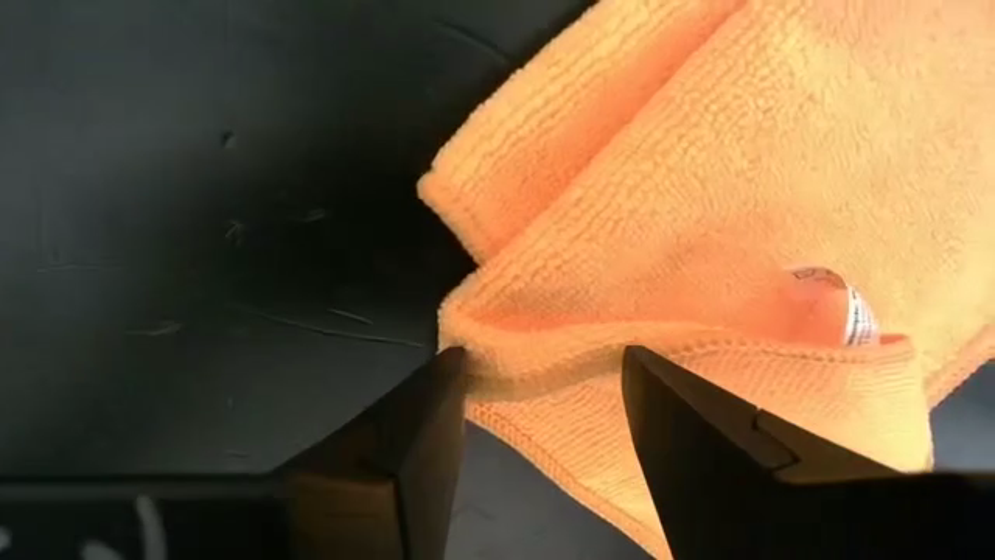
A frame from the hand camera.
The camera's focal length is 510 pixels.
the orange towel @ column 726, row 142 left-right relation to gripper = Right.
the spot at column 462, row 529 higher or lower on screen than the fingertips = Lower.
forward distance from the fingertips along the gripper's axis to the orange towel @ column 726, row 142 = 2 centimeters.
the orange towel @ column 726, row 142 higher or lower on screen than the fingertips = Higher.
